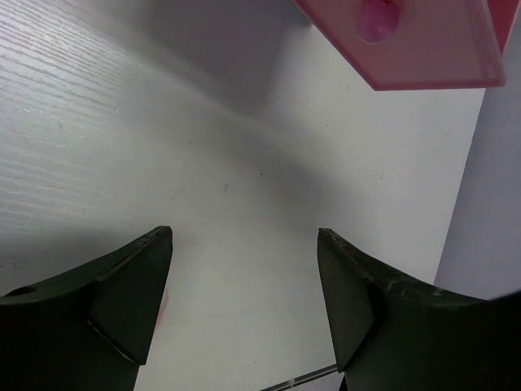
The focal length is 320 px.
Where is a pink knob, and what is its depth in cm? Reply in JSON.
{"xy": [378, 16], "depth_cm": 14.3}
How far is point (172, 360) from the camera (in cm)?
25.4
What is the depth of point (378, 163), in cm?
42.5
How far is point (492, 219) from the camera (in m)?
0.695
